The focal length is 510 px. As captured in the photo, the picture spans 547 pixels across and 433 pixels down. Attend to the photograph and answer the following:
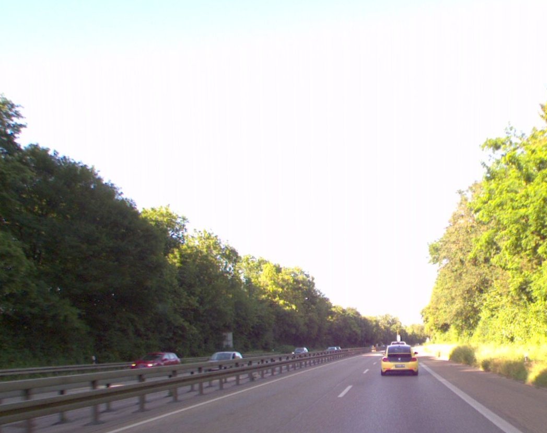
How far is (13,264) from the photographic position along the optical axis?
106ft

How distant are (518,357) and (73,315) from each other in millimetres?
28294

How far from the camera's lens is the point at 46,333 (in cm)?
3712

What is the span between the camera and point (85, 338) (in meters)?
41.4

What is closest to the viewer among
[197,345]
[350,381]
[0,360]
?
[350,381]

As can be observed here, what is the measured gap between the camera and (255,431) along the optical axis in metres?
8.65

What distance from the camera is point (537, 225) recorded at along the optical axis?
2345 centimetres

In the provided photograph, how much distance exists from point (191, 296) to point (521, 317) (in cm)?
3828

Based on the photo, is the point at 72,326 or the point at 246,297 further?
the point at 246,297

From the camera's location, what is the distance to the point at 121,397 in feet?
38.3

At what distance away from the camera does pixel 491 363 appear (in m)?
23.6

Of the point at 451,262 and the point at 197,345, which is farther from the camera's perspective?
the point at 197,345

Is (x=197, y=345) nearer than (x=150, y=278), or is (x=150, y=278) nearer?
(x=150, y=278)

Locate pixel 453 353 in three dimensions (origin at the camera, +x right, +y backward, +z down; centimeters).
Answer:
(1530, -4031, 1120)

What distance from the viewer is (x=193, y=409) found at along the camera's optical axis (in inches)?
483

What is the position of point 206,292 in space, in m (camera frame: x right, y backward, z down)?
(-7.49, -62.62, 8.98)

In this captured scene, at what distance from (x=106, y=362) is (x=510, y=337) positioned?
31.2 m

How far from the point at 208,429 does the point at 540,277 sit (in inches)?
864

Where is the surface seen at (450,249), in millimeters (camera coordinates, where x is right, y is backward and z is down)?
(20229, -55986, 3344)

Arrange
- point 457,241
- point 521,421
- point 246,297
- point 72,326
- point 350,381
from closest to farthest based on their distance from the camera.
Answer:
1. point 521,421
2. point 350,381
3. point 72,326
4. point 457,241
5. point 246,297

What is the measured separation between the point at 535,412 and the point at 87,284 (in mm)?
33871

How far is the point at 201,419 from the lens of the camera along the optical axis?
10.5 m

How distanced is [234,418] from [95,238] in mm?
29893
